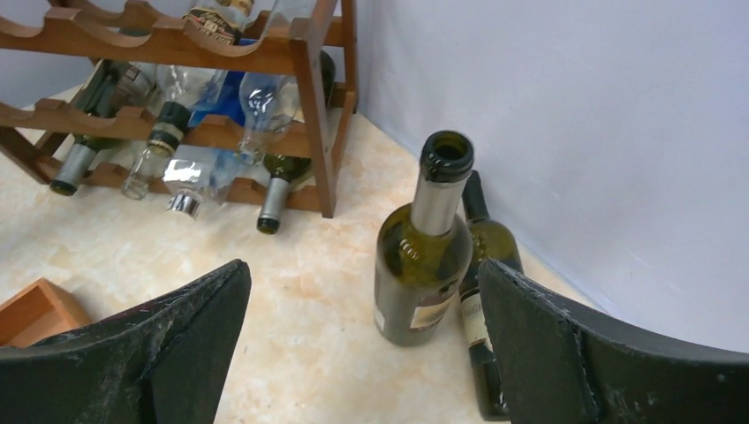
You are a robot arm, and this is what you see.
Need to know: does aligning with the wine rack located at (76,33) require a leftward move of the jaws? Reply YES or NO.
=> YES
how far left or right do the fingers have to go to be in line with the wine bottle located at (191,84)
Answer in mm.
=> Roughly 195 millimetres to the left.
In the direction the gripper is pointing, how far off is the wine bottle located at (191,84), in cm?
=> That'd be 29.4 centimetres.
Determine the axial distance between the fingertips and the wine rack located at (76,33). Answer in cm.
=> Roughly 25.0 centimetres.
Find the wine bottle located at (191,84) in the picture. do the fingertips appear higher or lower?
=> In the picture, the fingertips appear lower than the wine bottle located at (191,84).
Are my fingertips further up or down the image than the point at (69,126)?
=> The fingertips are further down in the image.
